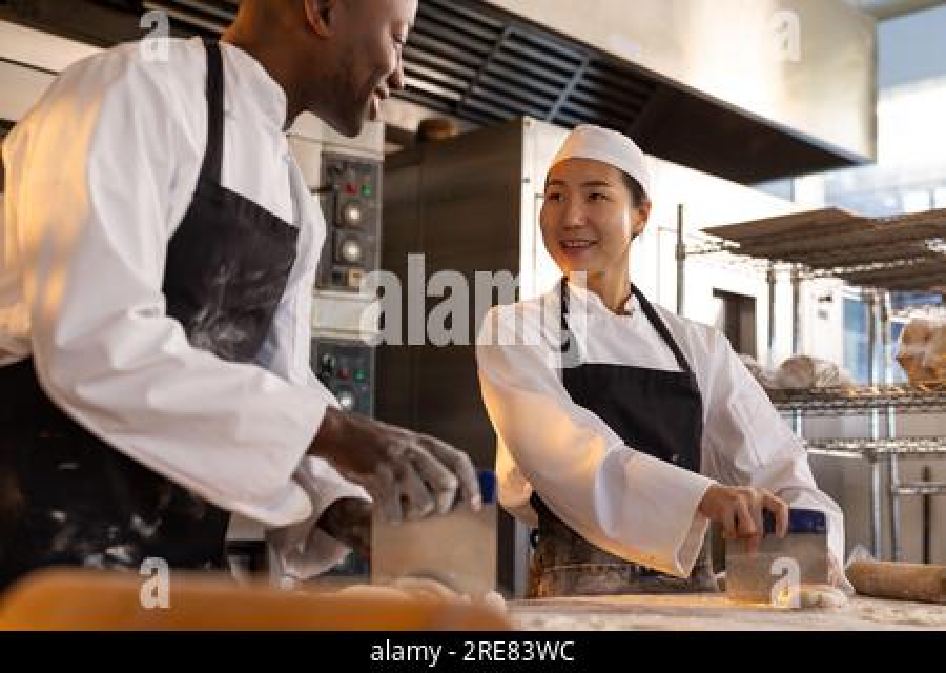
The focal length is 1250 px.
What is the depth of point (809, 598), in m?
1.512
